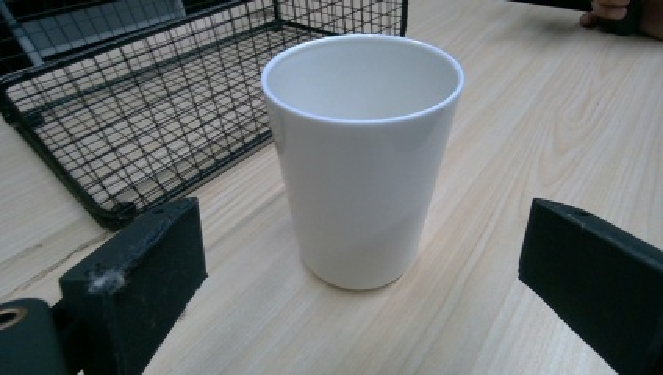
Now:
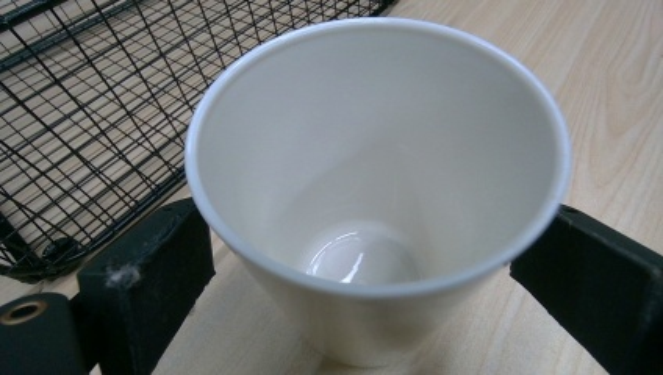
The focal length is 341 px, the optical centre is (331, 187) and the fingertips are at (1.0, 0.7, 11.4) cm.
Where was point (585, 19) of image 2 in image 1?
[540, 78]
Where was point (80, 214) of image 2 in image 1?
[139, 185]
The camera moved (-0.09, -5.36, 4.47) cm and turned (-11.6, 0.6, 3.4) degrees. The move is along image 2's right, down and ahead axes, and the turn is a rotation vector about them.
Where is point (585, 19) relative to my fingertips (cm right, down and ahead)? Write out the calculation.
Match in image 1: (540, 78)
Lens distortion: small
Without the rotation = (540, 78) rotated by (11.6, -0.6, -3.4) degrees = (545, -17)
Shift in x = 545 - 585 = -40 px
Pixels from centre = 545 - 331 = 214 px
Depth = (focal length * move right - pixels from centre * move ahead) / shift = (341 * (-0.09) - 214 * 4.47) / (-40) = (-30.69 - 956.58) / (-40) = -987.27 / (-40) = 24.7 cm
Right of the camera ~ 18.6 cm
Down from the camera ~ -12.4 cm
Offset = (right, down, depth) - fingertips = (18.6, -12.4, 24.7) - (1.0, 0.7, 11.4) = (17.6, -13.1, 13.3) cm
Is that point where the fingertips would close? no
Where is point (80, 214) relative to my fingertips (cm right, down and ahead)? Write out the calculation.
Match in image 1: (139, 185)
Lens distortion: small
Without the rotation = (139, 185) rotated by (11.6, -0.6, -3.4) degrees = (129, 127)
Shift in y = 127 - 214 = -87 px
Pixels from centre = 127 - 187 = -60 px
Depth = (focal length * move down - pixels from centre * move ahead) / shift = (341 * (-5.36) - (-60) * 4.47) / (-87) = (-1827.76 - (-268.2)) / (-87) = -1559.56 / (-87) = 17.9 cm
Right of the camera ~ -13.4 cm
Down from the camera ~ 1.4 cm
Offset = (right, down, depth) - fingertips = (-13.4, 1.4, 17.9) - (1.0, 0.7, 11.4) = (-14.4, 0.7, 6.5) cm
Is that point where the fingertips would close? no
